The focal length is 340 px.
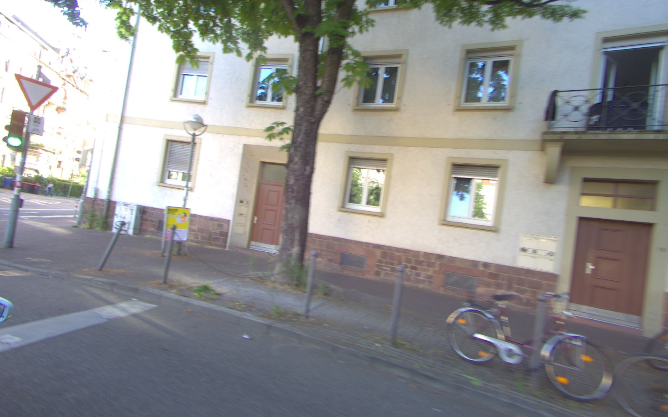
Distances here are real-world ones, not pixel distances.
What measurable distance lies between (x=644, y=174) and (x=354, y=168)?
6865 millimetres

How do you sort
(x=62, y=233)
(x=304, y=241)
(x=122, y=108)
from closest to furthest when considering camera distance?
1. (x=304, y=241)
2. (x=62, y=233)
3. (x=122, y=108)

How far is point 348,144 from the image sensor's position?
10504 mm

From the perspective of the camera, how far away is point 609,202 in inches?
309

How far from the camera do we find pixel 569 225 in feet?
26.2

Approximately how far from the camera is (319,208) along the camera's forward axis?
35.1 ft

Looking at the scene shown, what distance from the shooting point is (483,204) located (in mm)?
9337

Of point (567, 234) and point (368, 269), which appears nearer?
point (567, 234)

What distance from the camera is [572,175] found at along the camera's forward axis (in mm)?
8034

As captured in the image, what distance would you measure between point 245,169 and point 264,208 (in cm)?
146

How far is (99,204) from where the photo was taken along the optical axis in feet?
41.1

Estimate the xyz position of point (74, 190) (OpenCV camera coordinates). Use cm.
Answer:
(-3668, -366, 4823)

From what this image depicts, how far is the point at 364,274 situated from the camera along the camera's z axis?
9953 millimetres

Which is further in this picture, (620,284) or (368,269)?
(368,269)

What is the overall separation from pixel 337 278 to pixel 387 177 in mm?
3167

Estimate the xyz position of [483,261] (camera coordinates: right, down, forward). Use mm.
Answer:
(3760, 1073, 8759)

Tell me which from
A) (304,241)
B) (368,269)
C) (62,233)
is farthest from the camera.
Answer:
(62,233)

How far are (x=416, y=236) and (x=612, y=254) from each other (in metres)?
4.38

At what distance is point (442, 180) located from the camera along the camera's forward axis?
368 inches

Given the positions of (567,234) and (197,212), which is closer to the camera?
(567,234)

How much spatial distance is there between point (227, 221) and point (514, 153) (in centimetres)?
883

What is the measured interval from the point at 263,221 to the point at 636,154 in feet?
33.8

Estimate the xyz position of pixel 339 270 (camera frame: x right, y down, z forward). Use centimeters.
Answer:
(11, 150, 1023)
